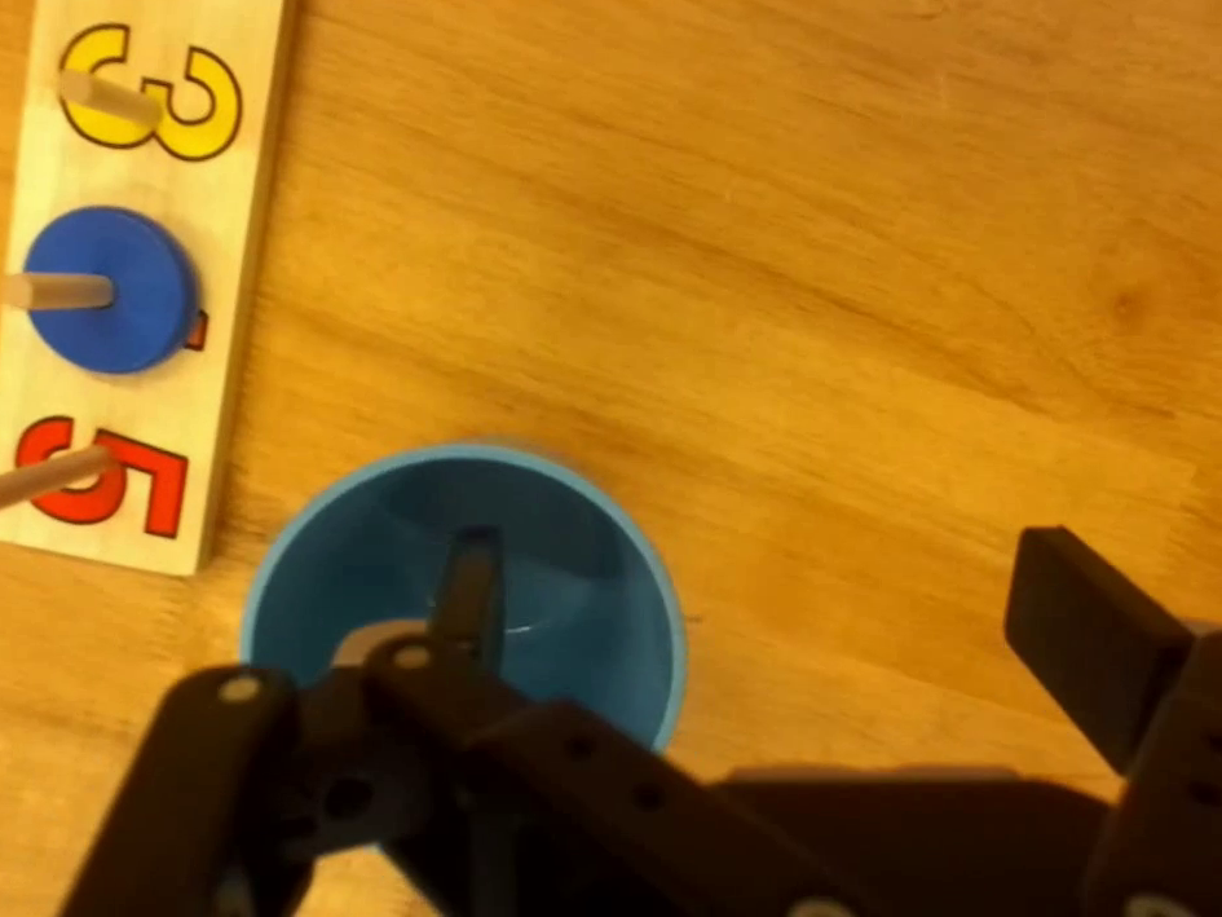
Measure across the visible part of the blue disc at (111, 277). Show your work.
Real size ≈ 3.9 cm
Opposite edges: (106, 206), (119, 373)
Size in the image = √((119 - 106)² + (373 - 206)²) = 168 px
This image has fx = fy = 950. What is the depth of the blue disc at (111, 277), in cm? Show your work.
Distance from the camera = focal length × real size / size in the image = 950 × 3.9 / 168 = 22.1 cm
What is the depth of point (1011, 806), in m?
0.092
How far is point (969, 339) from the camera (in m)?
0.245
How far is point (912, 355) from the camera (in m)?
0.246
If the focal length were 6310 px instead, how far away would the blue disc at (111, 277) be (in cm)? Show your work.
Distance from the camera = focal length × real size / size in the image = 6310 × 3.9 / 168 = 146.5 cm
